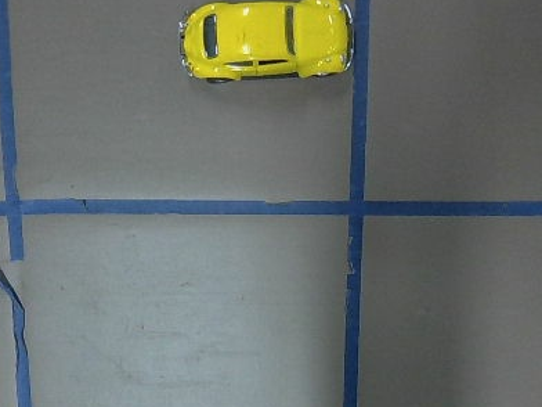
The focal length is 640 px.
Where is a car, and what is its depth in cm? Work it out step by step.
Position in the image: (255, 39)
Edges: (180, 44), (352, 34)
Size in pixels = sqrt((352 - 180)**2 + (44 - 34)**2) = 172 px
Physical size ~ 10.9 cm
Distance from the camera = focal length * physical size / size in pixels = 640 * 10.9 / 172 = 40.6 cm
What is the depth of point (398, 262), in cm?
43.6
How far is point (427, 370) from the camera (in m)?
0.441
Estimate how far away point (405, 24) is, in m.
0.426
